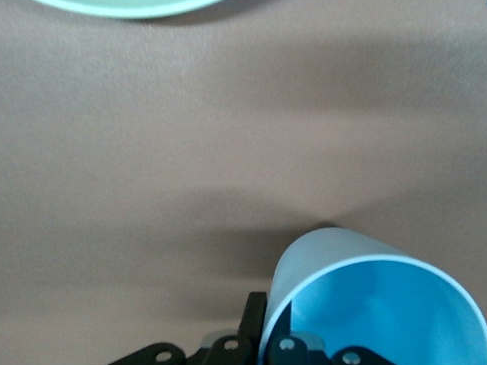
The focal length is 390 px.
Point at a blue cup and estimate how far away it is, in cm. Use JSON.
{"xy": [353, 289], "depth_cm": 20.1}
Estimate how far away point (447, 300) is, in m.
0.142
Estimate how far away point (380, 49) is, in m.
0.176
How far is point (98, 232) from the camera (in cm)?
19.9
